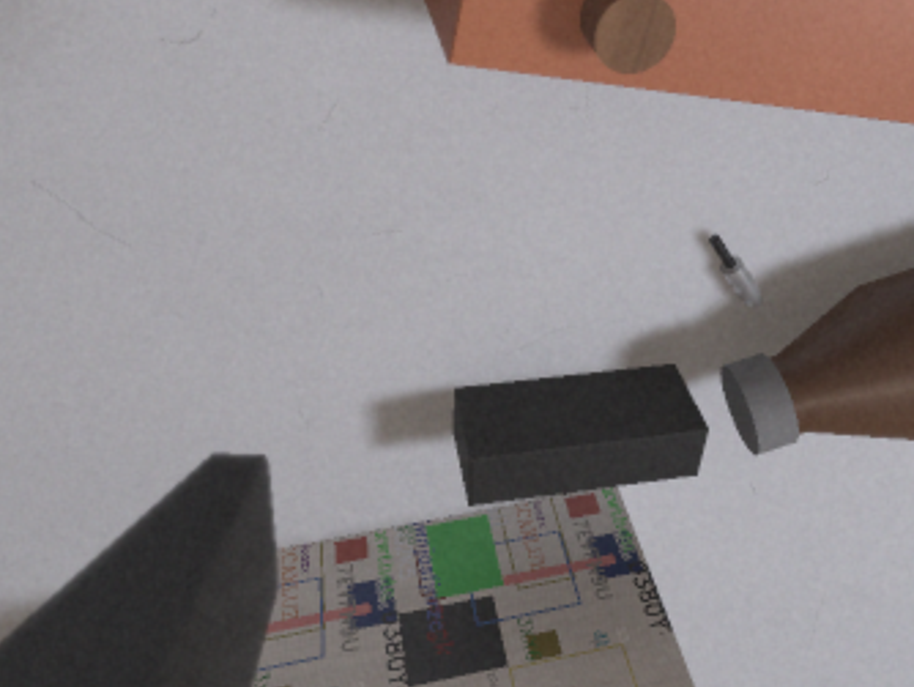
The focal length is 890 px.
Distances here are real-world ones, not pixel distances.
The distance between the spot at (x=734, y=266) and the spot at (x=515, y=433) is 8.6 centimeters.
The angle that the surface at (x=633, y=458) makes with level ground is 0°.
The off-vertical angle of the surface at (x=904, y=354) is 34°.
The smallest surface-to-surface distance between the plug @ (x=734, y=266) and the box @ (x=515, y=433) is 3.2 centimeters.
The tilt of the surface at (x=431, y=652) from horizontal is 90°.
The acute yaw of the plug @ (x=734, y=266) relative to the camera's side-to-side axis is 55°.
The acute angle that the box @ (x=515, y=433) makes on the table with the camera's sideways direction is 1°.
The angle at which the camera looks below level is 48°.
